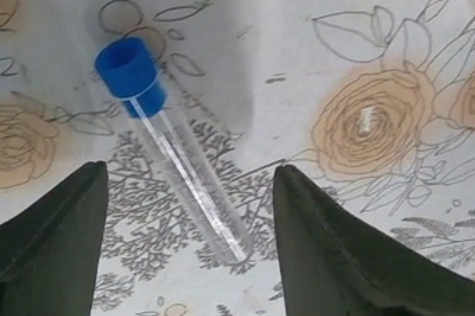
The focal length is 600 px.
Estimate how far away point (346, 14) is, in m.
0.156
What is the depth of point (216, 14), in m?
0.146
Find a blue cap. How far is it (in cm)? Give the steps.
Pixel: (124, 63)
Endpoints: (113, 44), (154, 115)
Span in pixels = √((154 − 113)² + (115 − 44)²) = 82 px
Real span ≈ 1.9 cm
Depth = focal length × real span ÷ span in pixels = 600 × 1.9 ÷ 82 = 13.9 cm
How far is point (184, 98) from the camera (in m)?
0.157
